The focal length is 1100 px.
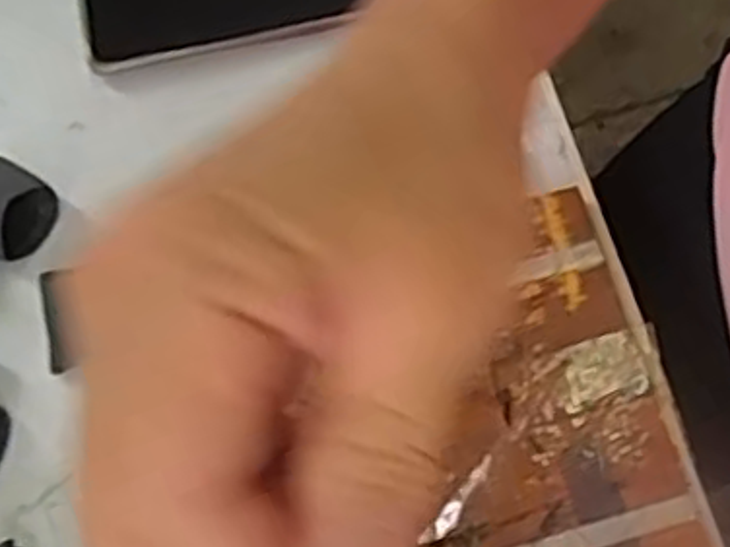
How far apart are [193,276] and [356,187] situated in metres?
0.028

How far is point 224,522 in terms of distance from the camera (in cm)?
15.9

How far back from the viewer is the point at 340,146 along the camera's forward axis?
6.81 inches

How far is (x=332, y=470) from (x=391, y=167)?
47 millimetres

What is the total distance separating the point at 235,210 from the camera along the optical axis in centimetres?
16.1

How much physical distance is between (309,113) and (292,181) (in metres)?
0.018

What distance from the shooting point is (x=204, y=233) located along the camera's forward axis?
0.159 meters

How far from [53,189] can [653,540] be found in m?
0.289

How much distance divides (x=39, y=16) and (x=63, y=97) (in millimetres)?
53

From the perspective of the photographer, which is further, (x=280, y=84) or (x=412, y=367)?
(x=280, y=84)

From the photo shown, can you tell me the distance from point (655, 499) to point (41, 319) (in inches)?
9.95

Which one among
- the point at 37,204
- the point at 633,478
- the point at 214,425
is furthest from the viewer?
the point at 37,204

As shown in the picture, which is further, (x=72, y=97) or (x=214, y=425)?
(x=72, y=97)

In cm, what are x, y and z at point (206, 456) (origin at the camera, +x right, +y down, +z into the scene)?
(-2.2, 2.6, 15.9)

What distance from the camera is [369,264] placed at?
0.545 ft

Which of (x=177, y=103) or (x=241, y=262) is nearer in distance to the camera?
(x=241, y=262)

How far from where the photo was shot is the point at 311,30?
488 mm

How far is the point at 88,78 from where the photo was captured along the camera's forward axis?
1.641 ft

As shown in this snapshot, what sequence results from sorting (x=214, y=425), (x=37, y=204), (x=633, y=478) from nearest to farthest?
(x=214, y=425) < (x=633, y=478) < (x=37, y=204)

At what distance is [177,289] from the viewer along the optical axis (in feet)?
0.515

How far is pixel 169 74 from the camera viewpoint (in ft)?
1.625

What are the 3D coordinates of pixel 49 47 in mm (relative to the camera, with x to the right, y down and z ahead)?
(-140, -101, 515)

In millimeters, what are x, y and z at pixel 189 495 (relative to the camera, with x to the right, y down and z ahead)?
(-24, 31, 158)
